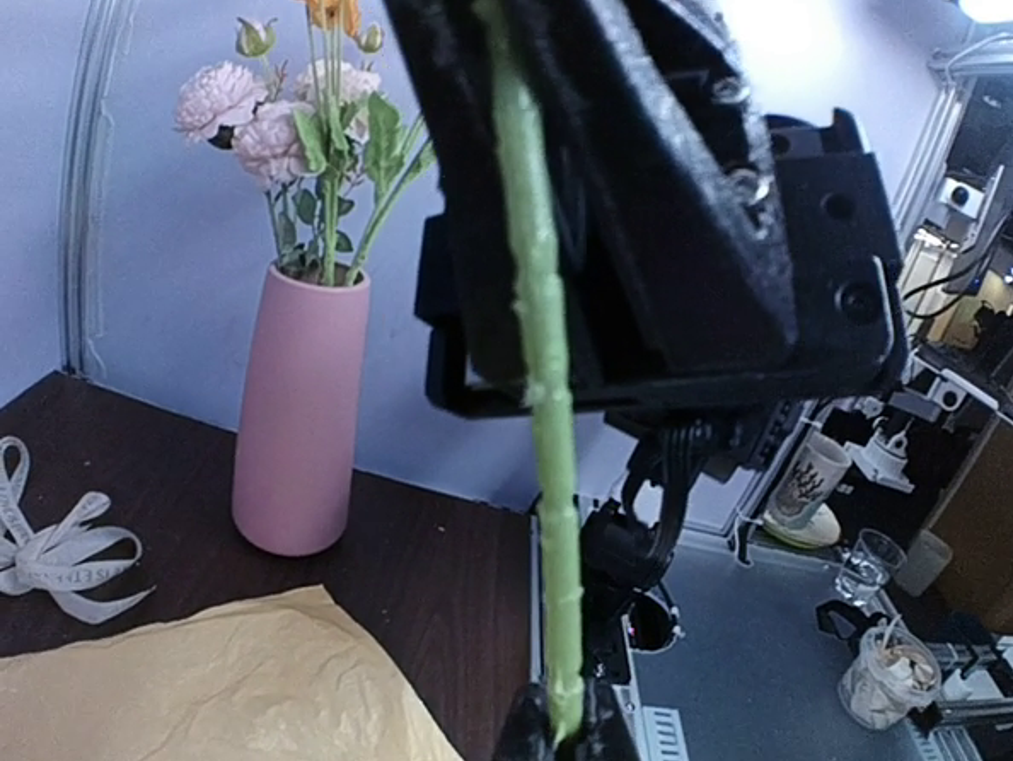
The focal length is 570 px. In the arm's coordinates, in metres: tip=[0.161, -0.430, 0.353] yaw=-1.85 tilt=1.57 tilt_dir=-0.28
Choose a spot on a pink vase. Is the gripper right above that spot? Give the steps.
Pink vase: pixel (301, 400)
Going straight down, the gripper lands at: (567, 710)
Error right in the image ~ -0.184 m
Error up in the image ~ 0.336 m
Image right, in the arm's axes = (cos(yaw), sin(yaw)) = (cos(-1.85), sin(-1.85)) = (-0.276, -0.961)
Image up, in the arm's axes = (-sin(yaw), cos(yaw)) = (0.961, -0.276)
Move = error right * image right + error up * image up = -0.184 * (-0.276, -0.961) + 0.336 * (0.961, -0.276) = (0.374, 0.084) m
Goal = tip + move = (0.161, -0.430) + (0.374, 0.084) = (0.535, -0.346) m
Distance to move = sqrt(0.374**2 + 0.084**2) = 0.383 m
Lined up (within 0.02 m)? 0.383 >= 0.02, so no
